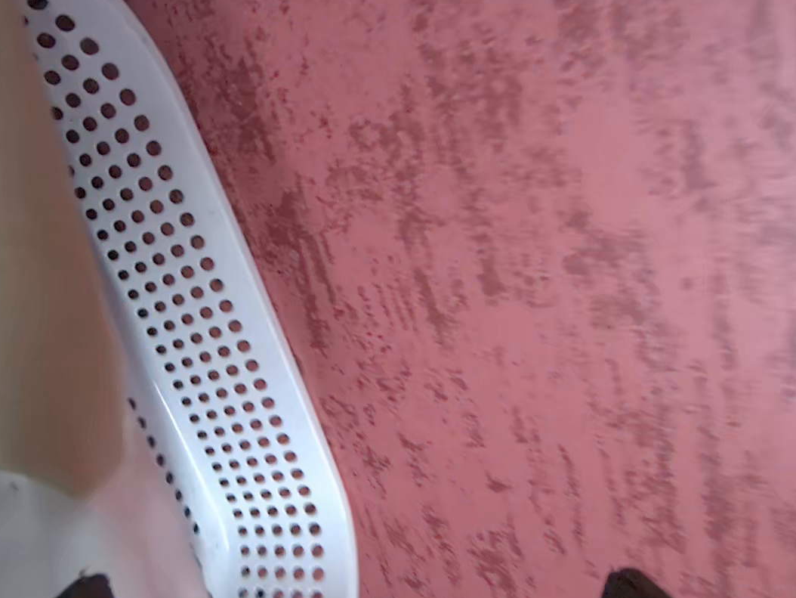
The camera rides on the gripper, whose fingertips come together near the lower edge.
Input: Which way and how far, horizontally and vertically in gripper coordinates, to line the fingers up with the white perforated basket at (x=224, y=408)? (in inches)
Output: 3.1 to the left and 3.8 down
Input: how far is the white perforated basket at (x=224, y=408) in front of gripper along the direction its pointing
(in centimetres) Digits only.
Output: 18.0
